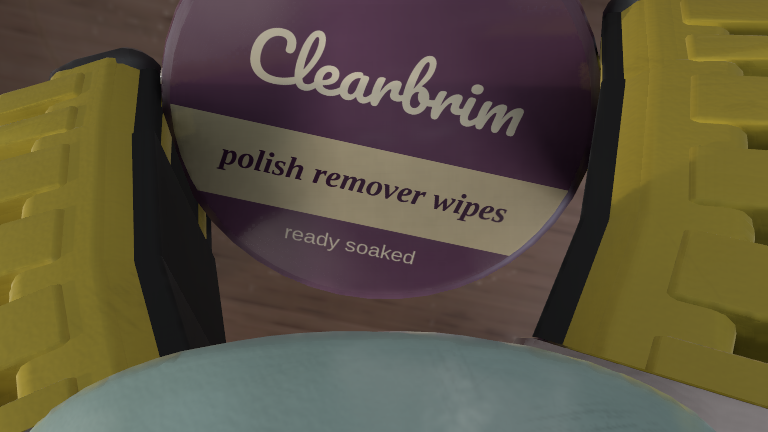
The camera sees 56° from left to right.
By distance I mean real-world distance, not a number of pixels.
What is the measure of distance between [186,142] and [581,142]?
0.061 metres

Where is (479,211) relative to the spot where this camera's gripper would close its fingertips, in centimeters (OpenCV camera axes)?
(1.5, 1.3, 0.0)

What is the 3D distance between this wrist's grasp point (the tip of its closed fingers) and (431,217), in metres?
0.016

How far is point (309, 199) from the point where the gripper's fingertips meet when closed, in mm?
17

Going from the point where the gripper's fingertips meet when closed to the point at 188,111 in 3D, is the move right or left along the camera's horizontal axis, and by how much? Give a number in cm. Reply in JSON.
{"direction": "left", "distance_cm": 3.0}

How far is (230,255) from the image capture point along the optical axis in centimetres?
18.9

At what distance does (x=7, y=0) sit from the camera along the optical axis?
0.158 meters

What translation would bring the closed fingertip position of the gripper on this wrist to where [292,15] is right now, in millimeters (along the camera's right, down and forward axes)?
(-13, -15, -15)

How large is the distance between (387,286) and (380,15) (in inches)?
1.86

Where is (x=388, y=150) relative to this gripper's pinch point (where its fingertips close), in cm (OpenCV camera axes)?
(0.1, 0.4, -0.5)

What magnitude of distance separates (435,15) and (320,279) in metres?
0.050

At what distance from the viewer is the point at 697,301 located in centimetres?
6.6

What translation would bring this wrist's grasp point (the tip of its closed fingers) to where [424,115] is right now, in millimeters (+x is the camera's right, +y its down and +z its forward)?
(6, -1, -8)

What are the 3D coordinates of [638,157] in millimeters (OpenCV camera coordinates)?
(29, -7, 81)

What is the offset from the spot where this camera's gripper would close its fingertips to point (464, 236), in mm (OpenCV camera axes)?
(13, 17, 2)

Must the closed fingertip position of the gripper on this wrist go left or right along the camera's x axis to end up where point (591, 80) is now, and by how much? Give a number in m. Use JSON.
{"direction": "right", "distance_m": 0.030}

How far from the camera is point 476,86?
0.349ft

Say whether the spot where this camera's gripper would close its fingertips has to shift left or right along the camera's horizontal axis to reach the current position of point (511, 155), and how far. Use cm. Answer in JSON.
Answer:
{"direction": "right", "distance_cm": 2.0}

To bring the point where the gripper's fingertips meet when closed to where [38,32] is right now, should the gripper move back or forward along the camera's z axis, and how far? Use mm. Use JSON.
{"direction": "forward", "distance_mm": 44}

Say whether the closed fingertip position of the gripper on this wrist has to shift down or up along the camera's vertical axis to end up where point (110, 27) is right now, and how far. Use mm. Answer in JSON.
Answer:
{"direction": "up", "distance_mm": 28}
